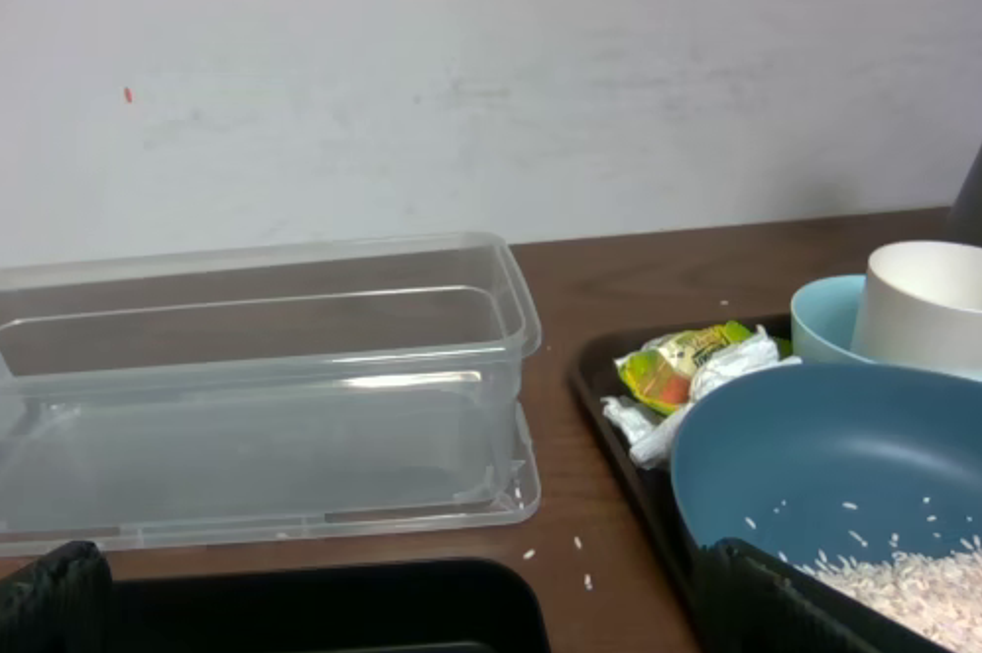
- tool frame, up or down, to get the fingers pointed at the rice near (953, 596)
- Down
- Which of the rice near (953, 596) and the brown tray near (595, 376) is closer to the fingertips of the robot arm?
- The rice
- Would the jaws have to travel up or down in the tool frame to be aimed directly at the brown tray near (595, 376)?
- Down
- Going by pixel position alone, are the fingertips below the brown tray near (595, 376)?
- Yes
